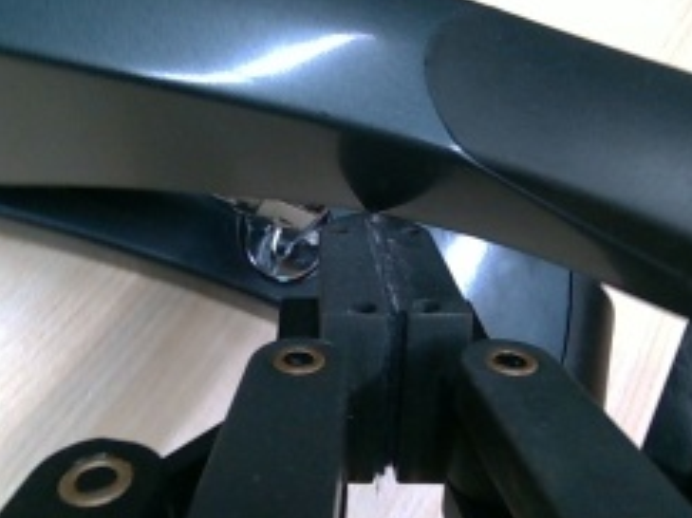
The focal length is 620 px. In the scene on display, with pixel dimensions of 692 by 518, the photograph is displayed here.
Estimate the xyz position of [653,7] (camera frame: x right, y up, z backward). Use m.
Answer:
(0.126, 0.103, -0.257)

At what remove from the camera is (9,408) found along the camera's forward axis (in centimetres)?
13.8

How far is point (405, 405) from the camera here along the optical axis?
0.281 ft

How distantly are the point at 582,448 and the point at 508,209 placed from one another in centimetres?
3.6

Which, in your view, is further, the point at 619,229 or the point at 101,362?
the point at 101,362

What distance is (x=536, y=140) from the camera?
9.2 cm

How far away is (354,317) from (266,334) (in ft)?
0.269

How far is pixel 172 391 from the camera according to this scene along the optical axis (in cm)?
15.1

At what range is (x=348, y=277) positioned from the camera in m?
0.095

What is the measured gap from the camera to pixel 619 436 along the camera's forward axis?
0.208 ft

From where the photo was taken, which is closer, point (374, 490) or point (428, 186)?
point (428, 186)

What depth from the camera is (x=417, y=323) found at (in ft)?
0.274

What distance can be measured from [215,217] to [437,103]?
3.22 inches

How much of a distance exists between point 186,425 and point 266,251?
0.155 ft

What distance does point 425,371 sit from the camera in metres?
0.085

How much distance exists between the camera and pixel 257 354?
78 mm

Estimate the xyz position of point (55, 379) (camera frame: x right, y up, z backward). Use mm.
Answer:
(-69, -29, -143)

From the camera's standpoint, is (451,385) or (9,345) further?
(9,345)

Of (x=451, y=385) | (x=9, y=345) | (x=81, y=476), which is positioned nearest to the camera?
(x=81, y=476)

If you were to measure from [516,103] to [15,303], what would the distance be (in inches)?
4.81

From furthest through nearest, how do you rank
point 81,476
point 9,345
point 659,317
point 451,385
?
point 659,317 → point 9,345 → point 451,385 → point 81,476

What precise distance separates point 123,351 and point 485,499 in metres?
0.102

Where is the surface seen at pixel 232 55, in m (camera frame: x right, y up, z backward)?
(-0.014, 0.025, -0.075)
